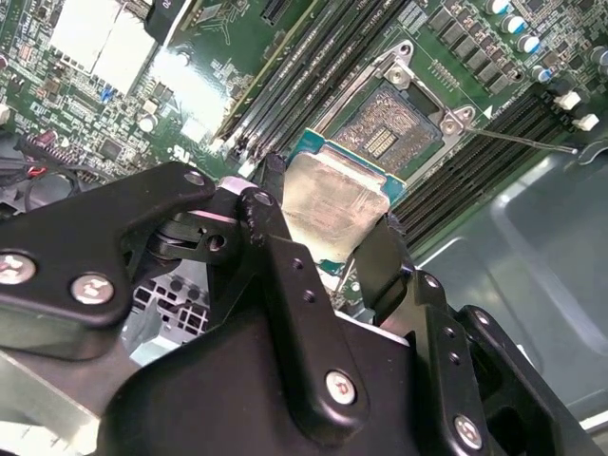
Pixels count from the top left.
### Let me know the depth of the thin locking lever located at x=522, y=140. Roughly is fine. Reply in plain English.
The thin locking lever located at x=522, y=140 has a depth from the camera of 23 centimetres.

### Tell me how far into the scene the cpu located at x=332, y=202 sits, measured from the camera. Roughly is fine. Reply in plain English.
The distance between the lens and the cpu located at x=332, y=202 is 14 centimetres.

### What's the range from the camera to the spot at x=438, y=402? Roughly is fine. Reply in plain English.
The camera sees the spot at x=438, y=402 at a depth of 7 centimetres.

### Say which is more distant from the camera: the spot at x=442, y=112 or the spot at x=26, y=331. Reply in plain English.
Given the spot at x=442, y=112 and the spot at x=26, y=331, the farther one from the lens is the spot at x=442, y=112.

